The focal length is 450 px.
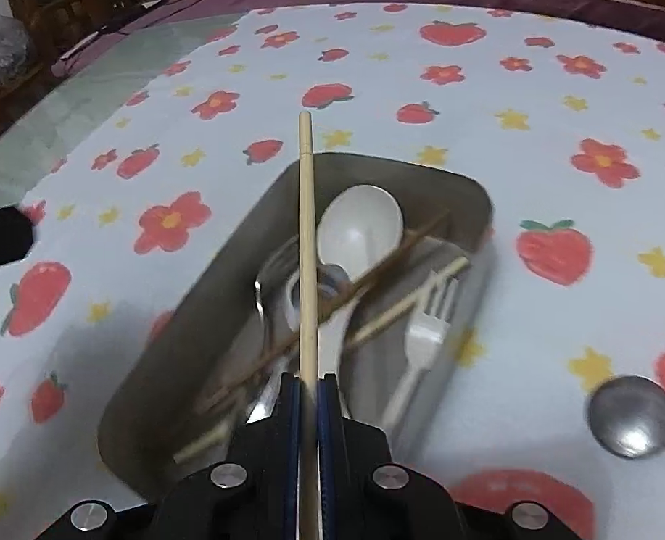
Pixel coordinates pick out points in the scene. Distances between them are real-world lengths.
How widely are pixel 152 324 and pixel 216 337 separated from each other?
2.61 inches

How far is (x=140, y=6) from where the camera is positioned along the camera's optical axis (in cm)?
145.4

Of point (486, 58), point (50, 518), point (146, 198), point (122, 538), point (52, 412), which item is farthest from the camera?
point (486, 58)

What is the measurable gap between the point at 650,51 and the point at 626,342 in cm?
42.4

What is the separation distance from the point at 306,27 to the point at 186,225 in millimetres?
396

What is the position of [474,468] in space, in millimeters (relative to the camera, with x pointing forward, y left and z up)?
(183, -66, -90)

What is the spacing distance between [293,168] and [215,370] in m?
0.12

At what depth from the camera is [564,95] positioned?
351mm

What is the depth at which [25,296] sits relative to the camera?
0.32m

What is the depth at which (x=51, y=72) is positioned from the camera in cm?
130.6

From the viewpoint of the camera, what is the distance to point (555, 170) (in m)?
0.29

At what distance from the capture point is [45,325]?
0.967ft

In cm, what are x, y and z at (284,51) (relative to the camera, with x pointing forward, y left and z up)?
(51.6, 5.8, 27.8)

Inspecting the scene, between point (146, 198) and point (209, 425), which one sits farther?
point (146, 198)

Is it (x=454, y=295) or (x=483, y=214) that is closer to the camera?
(x=483, y=214)

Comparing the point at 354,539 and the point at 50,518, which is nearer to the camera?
the point at 354,539

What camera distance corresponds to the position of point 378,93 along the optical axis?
15.74 inches

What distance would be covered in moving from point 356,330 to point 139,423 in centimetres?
12.2

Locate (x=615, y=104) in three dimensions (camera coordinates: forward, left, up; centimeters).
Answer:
(33.1, -26.2, 15.2)

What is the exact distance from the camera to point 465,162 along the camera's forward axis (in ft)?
1.03

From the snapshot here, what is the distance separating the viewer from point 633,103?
0.33 metres

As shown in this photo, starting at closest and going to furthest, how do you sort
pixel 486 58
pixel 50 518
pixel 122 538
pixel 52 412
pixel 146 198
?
pixel 122 538, pixel 50 518, pixel 52 412, pixel 146 198, pixel 486 58

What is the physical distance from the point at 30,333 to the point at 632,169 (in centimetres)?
48.5
